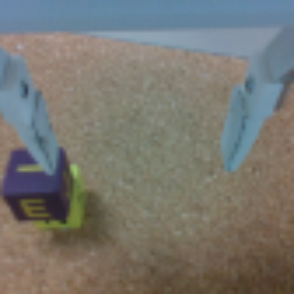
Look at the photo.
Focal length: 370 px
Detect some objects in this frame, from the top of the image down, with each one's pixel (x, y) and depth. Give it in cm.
1. purple letter block: [33, 194]; 22.3 cm
2. yellow-green block: [75, 218]; 27.7 cm

